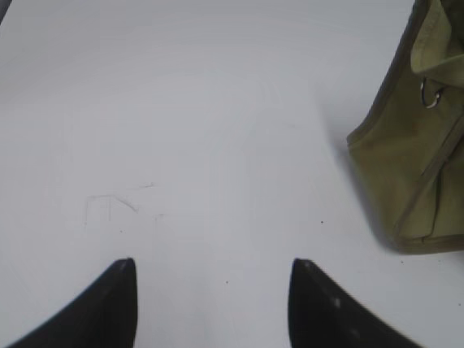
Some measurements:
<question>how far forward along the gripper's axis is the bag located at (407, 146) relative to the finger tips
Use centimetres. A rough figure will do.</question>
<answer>approximately 26 cm</answer>
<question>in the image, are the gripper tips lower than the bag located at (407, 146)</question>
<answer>yes</answer>
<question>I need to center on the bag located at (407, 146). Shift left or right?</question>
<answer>right</answer>
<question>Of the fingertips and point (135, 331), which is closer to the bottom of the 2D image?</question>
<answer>point (135, 331)</answer>
